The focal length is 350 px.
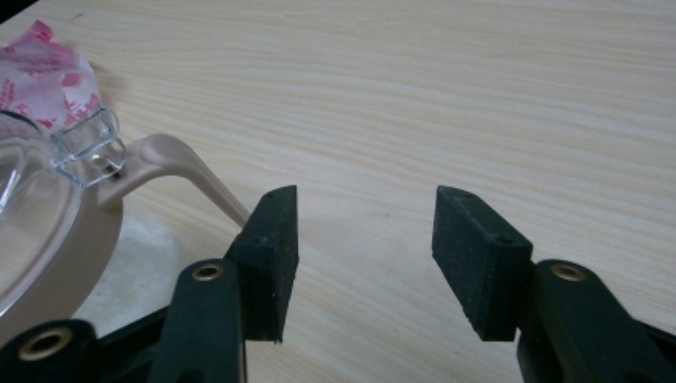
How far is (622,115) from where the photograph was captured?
0.192 m

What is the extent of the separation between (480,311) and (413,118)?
0.160m

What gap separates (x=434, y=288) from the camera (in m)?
0.157

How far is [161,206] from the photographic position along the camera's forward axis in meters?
0.213

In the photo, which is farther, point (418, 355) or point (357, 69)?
point (357, 69)

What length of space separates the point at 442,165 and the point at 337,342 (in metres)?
0.109

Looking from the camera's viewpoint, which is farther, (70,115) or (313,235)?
(70,115)

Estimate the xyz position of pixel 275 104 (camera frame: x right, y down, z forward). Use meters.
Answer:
(-0.045, -0.062, 0.249)

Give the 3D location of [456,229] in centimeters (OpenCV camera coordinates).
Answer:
(3.0, 1.0, 8.8)

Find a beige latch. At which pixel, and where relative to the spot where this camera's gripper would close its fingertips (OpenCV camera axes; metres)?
(179,163), offset (-0.060, -0.015, 0.000)

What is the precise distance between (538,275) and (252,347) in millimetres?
130

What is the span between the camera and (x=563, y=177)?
0.580 feet

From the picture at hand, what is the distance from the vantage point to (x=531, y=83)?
0.218 m

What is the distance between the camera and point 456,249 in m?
0.088

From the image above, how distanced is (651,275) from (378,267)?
0.375 feet

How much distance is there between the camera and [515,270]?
7.1 cm

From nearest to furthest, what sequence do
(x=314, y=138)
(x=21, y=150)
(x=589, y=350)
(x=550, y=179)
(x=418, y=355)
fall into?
(x=589, y=350) < (x=21, y=150) < (x=418, y=355) < (x=550, y=179) < (x=314, y=138)

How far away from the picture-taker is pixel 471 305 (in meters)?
0.080
